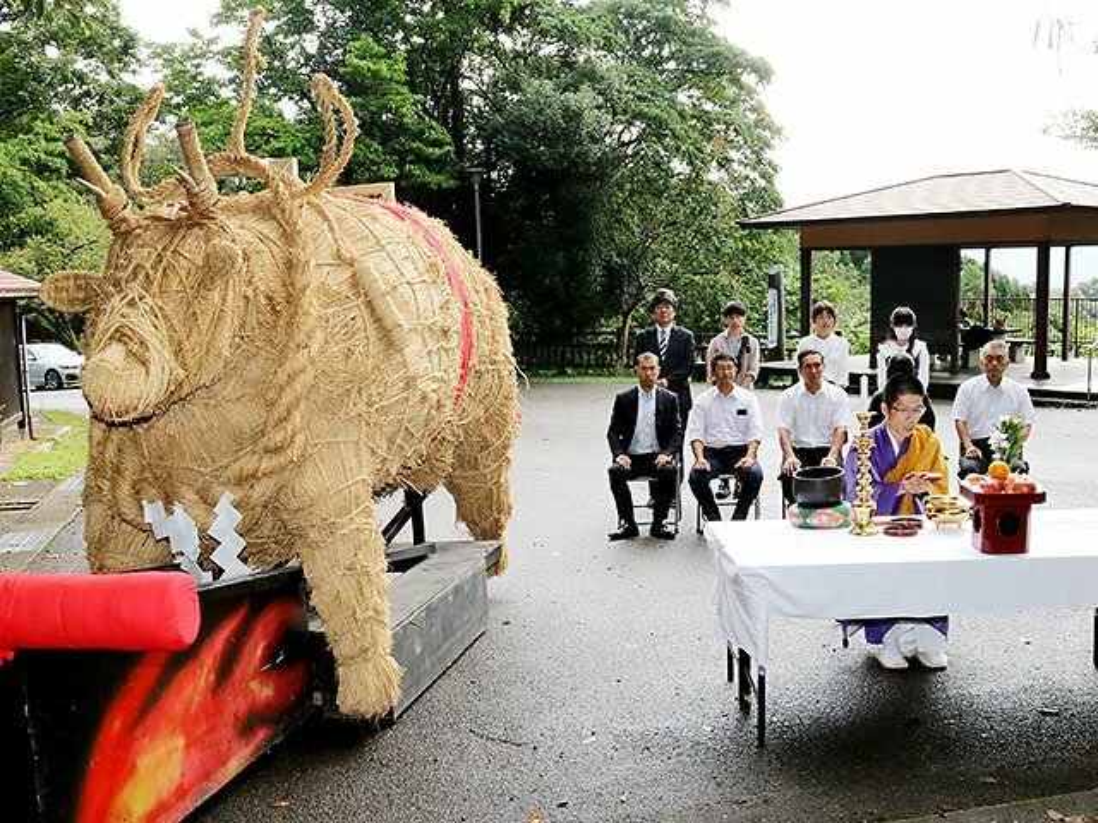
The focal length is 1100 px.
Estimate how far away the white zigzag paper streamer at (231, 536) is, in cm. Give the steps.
Endpoints: (224, 494), (238, 577)
Real size ≈ 32.9 cm
Apparent size = √((238 - 224)² + (577 - 494)²) = 84 px
Distance from the camera = focal length · real size / apparent size = 1100 · 32.9 / 84 = 430.8 cm
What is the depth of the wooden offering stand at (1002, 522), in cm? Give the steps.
Endpoints: (960, 492), (1045, 492)
Real size ≈ 34.5 cm
Apparent size = 1045 - 960 = 85 px
Distance from the camera = focal length · real size / apparent size = 1100 · 34.5 / 85 = 446.5 cm
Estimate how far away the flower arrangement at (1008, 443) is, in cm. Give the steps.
Endpoints: (1013, 417), (1013, 468)
Real size ≈ 23.7 cm
Apparent size = 468 - 417 = 51 px
Distance from the camera = focal length · real size / apparent size = 1100 · 23.7 / 51 = 511.2 cm
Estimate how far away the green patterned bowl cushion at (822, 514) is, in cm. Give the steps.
Endpoints: (786, 517), (850, 515)
Real size ≈ 28.7 cm
Apparent size = √((850 - 786)² + (517 - 515)²) = 64 px
Distance from the camera = focal length · real size / apparent size = 1100 · 28.7 / 64 = 493.3 cm
